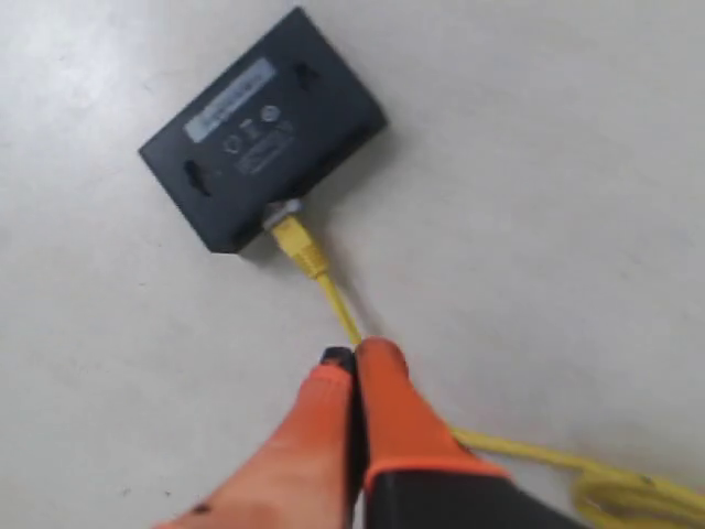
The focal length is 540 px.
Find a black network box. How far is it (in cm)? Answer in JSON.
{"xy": [262, 129], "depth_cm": 20.3}
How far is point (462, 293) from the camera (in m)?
0.21
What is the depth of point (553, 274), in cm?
20.2
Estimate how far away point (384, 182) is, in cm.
21.7
